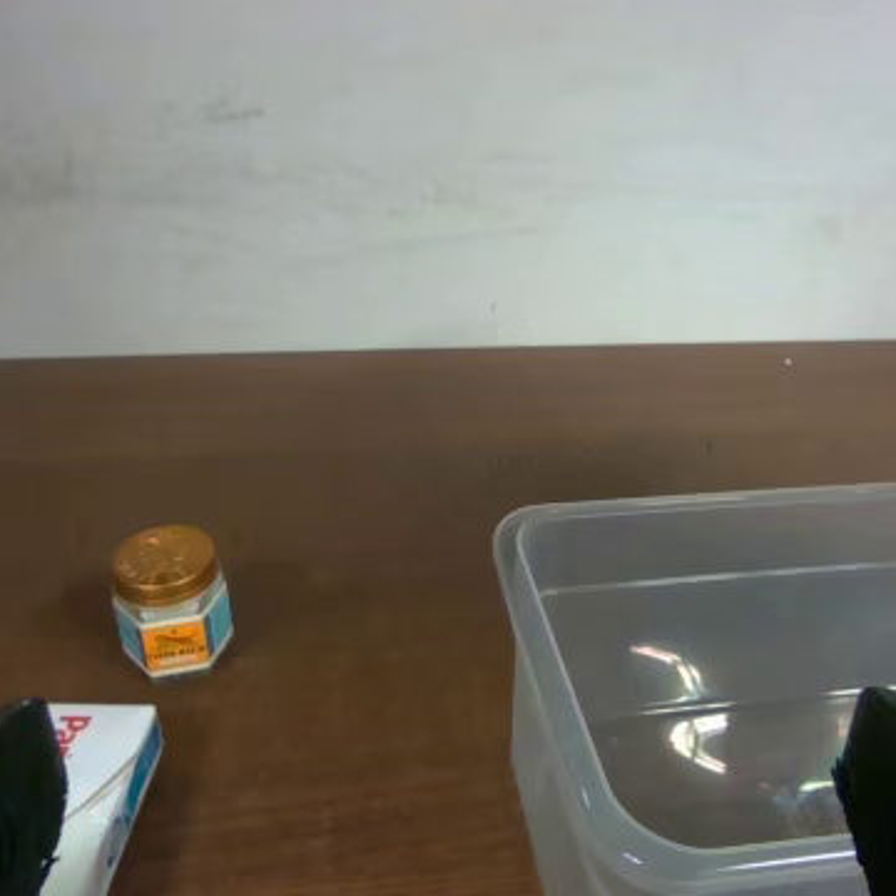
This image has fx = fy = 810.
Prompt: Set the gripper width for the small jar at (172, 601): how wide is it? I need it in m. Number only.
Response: 0.042

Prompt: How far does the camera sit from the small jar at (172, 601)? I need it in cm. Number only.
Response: 30.5

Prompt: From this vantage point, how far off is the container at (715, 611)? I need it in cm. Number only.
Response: 29.6

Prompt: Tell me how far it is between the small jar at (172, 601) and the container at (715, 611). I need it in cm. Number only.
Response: 20.2

